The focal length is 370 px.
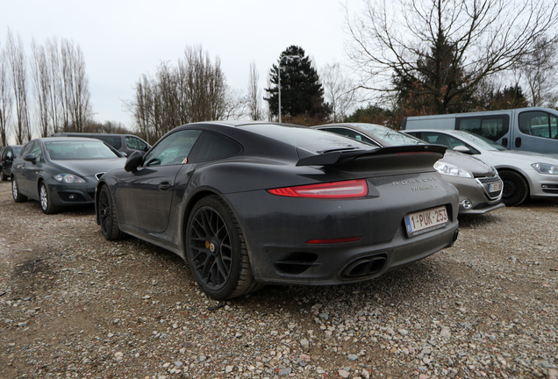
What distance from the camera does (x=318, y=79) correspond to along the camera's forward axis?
137 feet

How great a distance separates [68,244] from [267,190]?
10.2 ft

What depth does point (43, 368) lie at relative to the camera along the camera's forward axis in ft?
6.23

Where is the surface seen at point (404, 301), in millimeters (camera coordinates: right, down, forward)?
(865, 768, 2564)

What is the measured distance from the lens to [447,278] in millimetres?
2967

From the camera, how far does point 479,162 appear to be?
16.9 ft

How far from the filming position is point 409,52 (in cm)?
1511

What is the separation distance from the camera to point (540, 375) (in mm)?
1771

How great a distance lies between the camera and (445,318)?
232 cm

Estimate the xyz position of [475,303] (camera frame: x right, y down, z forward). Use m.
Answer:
(1.33, 0.77, 2.53)

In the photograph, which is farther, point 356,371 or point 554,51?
point 554,51

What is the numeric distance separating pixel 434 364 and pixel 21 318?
252 cm

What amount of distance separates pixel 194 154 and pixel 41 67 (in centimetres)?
3685

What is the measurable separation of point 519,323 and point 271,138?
194 centimetres

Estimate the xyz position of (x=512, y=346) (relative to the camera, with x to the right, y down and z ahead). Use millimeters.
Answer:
(1257, 842, 2008)

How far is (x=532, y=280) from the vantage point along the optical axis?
2.94 m

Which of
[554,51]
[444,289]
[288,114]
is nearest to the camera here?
[444,289]

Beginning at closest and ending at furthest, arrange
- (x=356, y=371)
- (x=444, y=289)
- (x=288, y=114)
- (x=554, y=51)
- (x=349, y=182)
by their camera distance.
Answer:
(x=356, y=371) < (x=349, y=182) < (x=444, y=289) < (x=554, y=51) < (x=288, y=114)

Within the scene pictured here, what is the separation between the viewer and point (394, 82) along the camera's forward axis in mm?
15992

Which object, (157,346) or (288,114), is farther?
(288,114)

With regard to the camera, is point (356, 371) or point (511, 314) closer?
point (356, 371)

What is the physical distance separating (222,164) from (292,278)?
93 cm

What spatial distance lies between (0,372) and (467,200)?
15.9ft
